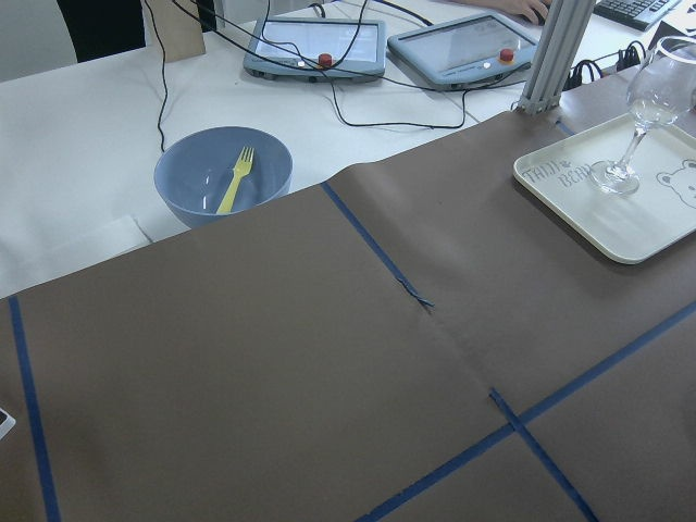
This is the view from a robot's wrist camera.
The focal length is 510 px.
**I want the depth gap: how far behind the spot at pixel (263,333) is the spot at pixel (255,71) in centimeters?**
49.8 cm

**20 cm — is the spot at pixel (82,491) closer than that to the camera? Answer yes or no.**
No

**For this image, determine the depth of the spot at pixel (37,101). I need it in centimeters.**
98.1 cm

